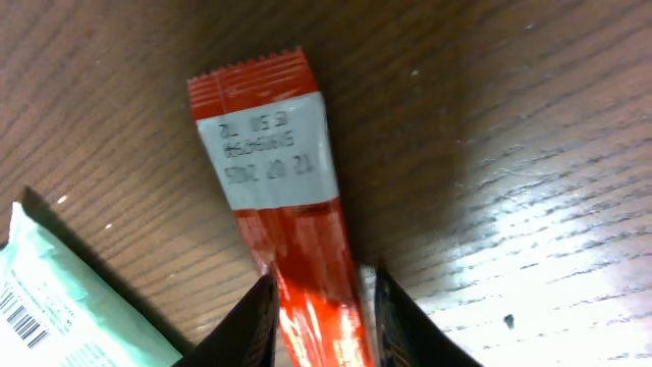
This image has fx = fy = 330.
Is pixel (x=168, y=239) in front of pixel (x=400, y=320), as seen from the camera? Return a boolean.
false
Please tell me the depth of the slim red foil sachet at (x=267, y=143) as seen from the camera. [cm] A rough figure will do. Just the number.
7
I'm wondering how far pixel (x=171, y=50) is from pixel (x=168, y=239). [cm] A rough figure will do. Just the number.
6
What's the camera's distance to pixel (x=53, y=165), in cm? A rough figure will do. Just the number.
11
